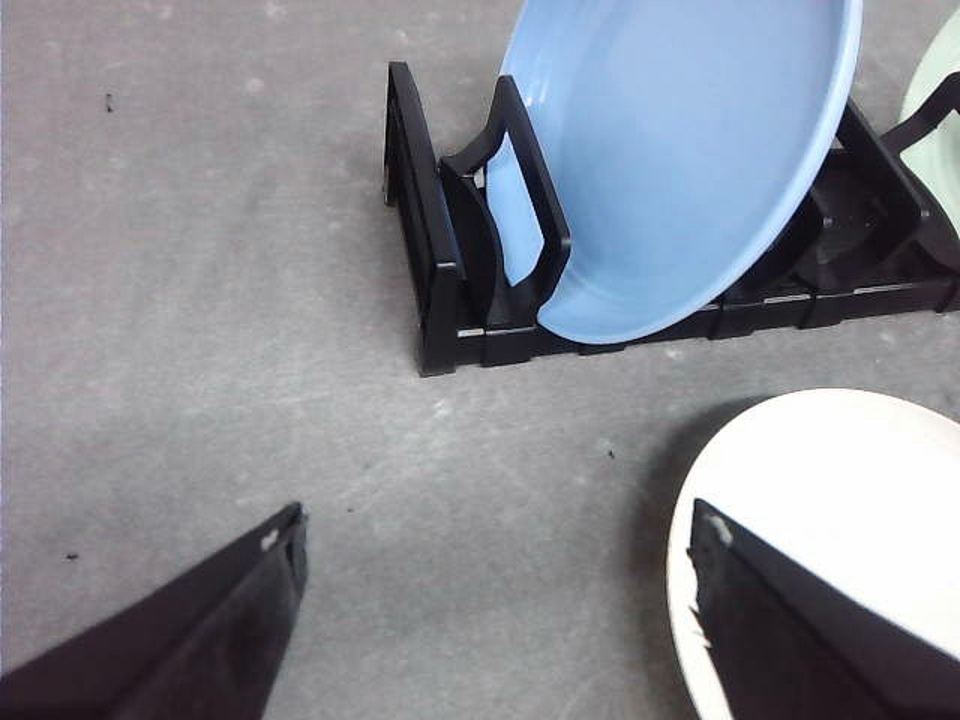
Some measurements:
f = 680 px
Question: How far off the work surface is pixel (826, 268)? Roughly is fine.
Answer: 27 millimetres

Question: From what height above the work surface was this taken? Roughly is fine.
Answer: 278 millimetres

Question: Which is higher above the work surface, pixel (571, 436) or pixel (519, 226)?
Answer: pixel (519, 226)

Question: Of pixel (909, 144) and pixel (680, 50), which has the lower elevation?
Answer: pixel (909, 144)

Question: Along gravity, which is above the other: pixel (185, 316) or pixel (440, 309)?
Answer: pixel (440, 309)

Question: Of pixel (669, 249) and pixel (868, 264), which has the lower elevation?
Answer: pixel (868, 264)

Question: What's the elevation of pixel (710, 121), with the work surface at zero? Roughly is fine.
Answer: 117 millimetres

